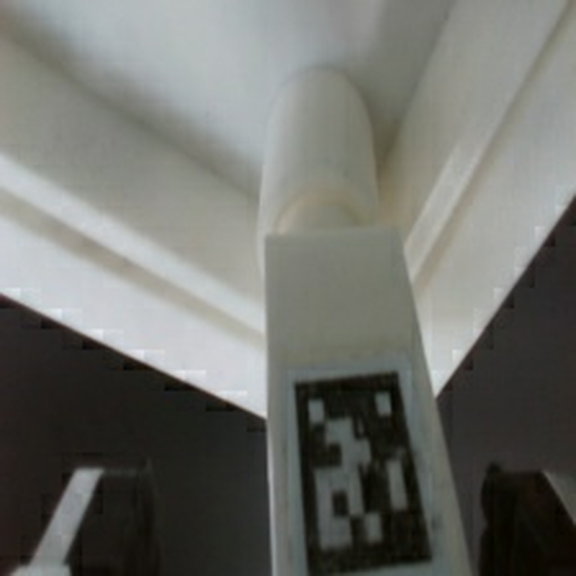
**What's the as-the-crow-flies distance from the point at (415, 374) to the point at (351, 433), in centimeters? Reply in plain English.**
Straight line: 1.6 cm.

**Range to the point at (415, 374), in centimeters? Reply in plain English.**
Looks like 8.3 cm.

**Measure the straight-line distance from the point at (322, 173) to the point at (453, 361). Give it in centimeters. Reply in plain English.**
Straight line: 5.3 cm.

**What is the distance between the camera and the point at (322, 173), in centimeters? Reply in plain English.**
I'd estimate 10.6 cm.

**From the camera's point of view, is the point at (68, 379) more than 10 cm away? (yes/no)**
yes

